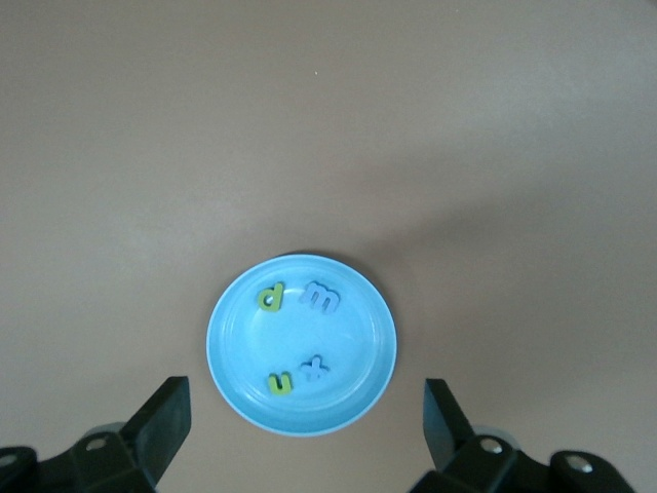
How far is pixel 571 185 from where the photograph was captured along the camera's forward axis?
16.85 inches

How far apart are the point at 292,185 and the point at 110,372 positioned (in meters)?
0.294

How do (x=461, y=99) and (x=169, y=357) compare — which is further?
(x=169, y=357)

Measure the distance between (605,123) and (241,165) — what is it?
0.388m

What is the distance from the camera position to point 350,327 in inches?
17.29

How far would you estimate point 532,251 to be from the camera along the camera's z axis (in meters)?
0.437

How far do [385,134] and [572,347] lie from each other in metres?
0.323

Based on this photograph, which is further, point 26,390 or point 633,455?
point 633,455

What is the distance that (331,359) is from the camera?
44.4 centimetres

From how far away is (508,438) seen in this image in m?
0.468

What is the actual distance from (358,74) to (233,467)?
464 mm

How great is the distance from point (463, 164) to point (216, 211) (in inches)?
10.55

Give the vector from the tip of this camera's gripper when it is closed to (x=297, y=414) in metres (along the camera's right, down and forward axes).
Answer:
(-0.029, 0.122, 0.282)

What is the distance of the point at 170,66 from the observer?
40.2 centimetres

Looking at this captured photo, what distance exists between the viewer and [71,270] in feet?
1.406

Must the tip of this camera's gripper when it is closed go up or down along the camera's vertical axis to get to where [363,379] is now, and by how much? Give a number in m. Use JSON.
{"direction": "down", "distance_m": 0.081}

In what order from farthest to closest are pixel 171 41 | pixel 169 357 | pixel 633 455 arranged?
pixel 633 455, pixel 169 357, pixel 171 41

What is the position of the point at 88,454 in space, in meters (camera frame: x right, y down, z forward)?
(-0.062, 0.052, 0.100)

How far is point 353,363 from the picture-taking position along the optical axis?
444mm

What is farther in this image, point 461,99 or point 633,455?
point 633,455

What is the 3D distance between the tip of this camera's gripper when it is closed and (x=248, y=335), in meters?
0.286

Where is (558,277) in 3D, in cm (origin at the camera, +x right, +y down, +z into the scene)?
(25.4, 3.0, 44.2)

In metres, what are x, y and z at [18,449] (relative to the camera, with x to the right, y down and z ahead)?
(-0.080, 0.051, 0.102)

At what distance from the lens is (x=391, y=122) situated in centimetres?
41.5

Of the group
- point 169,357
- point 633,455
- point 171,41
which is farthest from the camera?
point 633,455

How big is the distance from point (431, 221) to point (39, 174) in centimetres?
41.8

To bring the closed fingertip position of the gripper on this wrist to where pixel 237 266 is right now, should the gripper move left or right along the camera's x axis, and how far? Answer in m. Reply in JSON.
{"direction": "left", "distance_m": 0.092}
